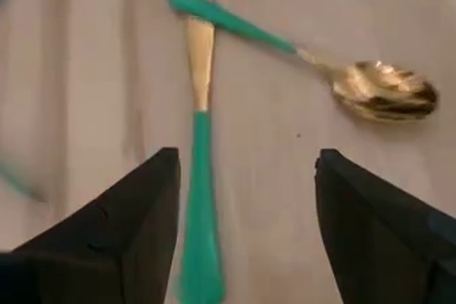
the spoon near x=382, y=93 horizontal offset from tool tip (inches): 3 to the right
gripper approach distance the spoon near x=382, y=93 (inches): 4
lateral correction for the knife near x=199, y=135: left
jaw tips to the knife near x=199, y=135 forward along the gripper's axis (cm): 11
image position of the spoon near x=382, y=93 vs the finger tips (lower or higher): higher
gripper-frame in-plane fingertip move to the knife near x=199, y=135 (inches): 1 to the left, then 2 down
